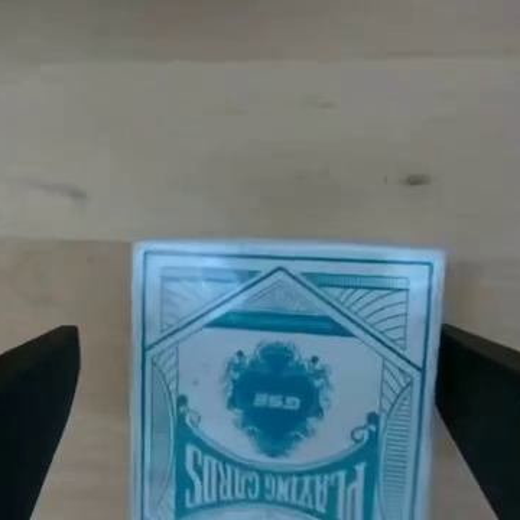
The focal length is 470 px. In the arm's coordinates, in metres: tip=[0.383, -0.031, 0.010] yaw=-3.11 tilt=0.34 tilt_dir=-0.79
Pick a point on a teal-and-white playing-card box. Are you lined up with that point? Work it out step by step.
Teal-and-white playing-card box: pixel (286, 383)
Spot straight below the gripper: (249, 342)
Error right in the image ≈ 0.010 m
Error up in the image ≈ -0.004 m
Image right, in the arm's axes = (cos(yaw), sin(yaw)) = (cos(-3.11), sin(-3.11)) = (-1.000, -0.032)
Image up, in the arm's axes = (-sin(yaw), cos(yaw)) = (0.032, -1.000)
Move = error right * image right + error up * image up = 0.010 * (-1.000, -0.032) + (-0.004) * (0.032, -1.000) = (-0.010, 0.004) m
Target = tip + move = (0.383, -0.031) + (-0.010, 0.004) = (0.373, -0.027) m
Distance to move = sqrt((-0.010)^2 + 0.004^2) = 0.011 m
Lined up (within 0.02 m)? 0.011 < 0.02, so yes
